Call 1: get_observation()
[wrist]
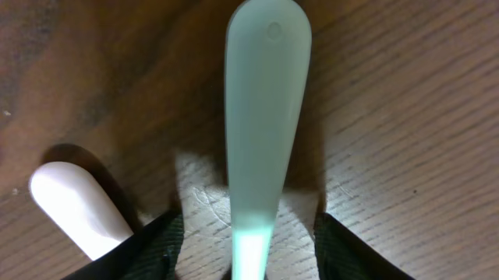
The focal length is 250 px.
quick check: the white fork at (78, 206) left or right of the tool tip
Left, that's it.
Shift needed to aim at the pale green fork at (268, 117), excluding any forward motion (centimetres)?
Roughly 1 centimeter to the right and 5 centimeters up.
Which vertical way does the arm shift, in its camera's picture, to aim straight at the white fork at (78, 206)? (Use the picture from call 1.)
I'd say up.
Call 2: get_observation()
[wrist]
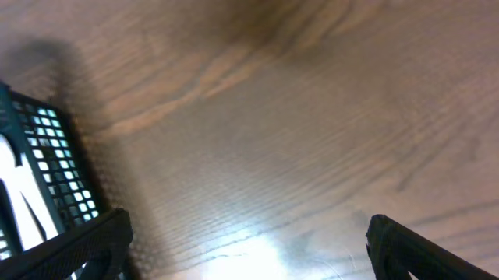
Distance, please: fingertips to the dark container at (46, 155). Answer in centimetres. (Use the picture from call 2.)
roughly 24 centimeters
